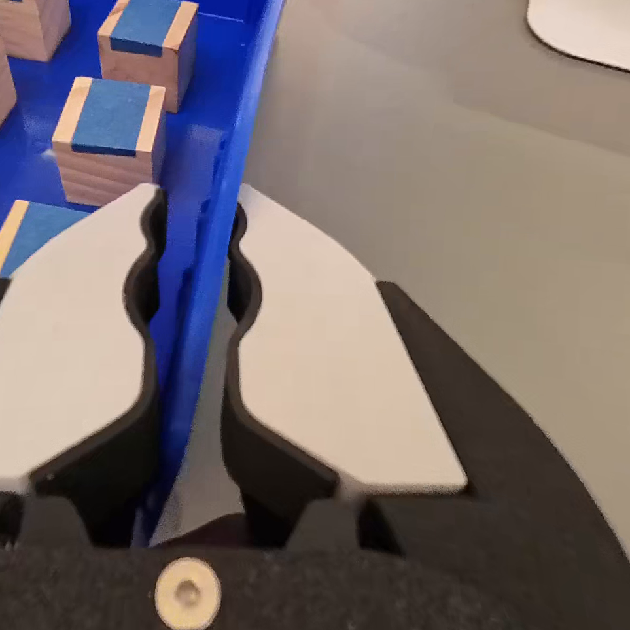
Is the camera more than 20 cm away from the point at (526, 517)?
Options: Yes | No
No
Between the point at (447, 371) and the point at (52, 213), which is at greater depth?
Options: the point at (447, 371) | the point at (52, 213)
the point at (52, 213)
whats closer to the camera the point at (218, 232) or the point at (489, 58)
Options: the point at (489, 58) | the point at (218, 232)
the point at (218, 232)
